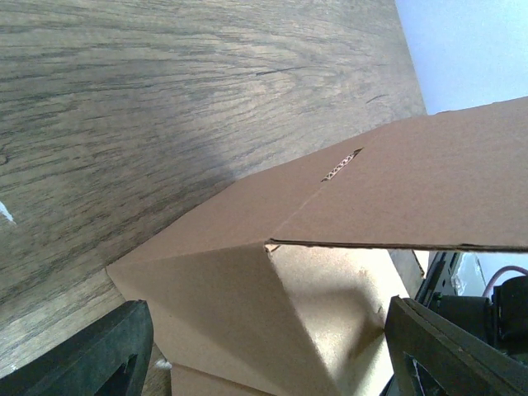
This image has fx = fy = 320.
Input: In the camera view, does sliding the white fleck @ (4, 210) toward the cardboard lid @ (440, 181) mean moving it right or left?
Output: right
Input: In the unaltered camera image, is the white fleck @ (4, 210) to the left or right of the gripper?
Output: left
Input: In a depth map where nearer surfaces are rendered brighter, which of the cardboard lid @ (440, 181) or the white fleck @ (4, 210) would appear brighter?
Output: the cardboard lid
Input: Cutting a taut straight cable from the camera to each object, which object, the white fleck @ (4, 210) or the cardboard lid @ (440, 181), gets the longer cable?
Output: the white fleck
